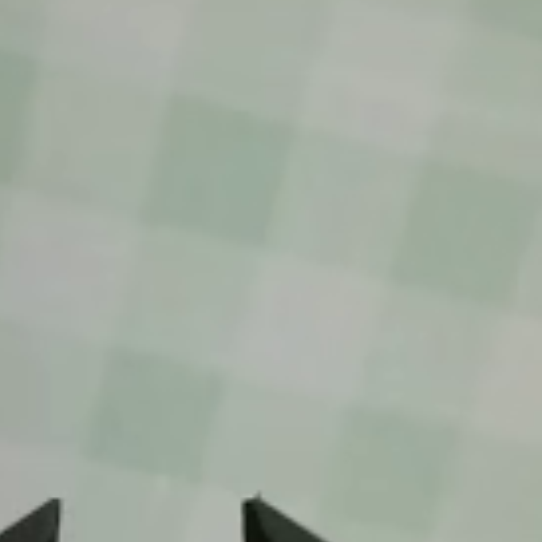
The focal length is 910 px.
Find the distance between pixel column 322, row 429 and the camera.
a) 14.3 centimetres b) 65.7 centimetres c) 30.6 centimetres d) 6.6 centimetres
c
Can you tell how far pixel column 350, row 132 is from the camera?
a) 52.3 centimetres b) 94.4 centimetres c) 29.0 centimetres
c
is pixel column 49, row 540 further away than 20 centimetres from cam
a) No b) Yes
a
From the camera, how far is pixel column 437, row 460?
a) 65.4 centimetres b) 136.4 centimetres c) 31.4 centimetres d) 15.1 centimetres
c
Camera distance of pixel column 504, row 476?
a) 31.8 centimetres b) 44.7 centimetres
a
